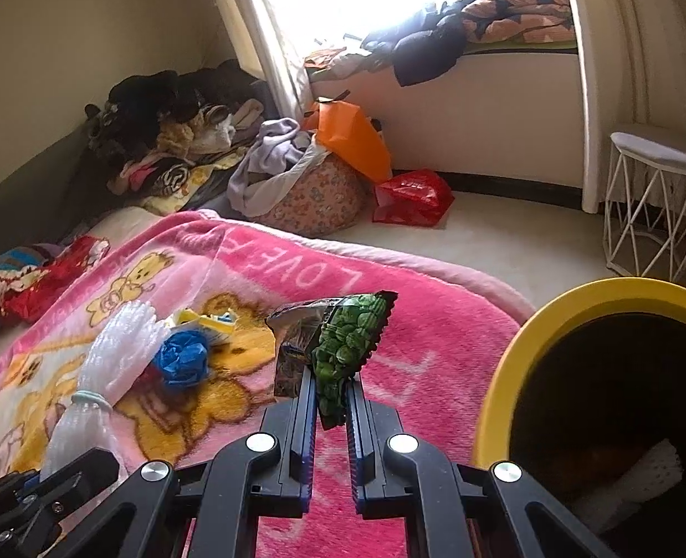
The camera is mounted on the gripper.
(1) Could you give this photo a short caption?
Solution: Gripper holding a wrapper over a pink blanket
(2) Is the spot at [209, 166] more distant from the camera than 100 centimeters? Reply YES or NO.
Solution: YES
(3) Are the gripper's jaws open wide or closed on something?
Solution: The jaws are closed on a small packet.
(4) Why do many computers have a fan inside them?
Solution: The fan moves air over hot parts such as the processor so they don't overheat.
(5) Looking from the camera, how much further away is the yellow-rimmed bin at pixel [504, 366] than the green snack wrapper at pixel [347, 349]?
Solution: About 6.9 centimeters
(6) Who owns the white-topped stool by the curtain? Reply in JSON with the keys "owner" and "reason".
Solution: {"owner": null, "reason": "The photo doesn't show who the stool belongs to, so I can't tell."}
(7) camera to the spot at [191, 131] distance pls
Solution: About 146.7 centimeters
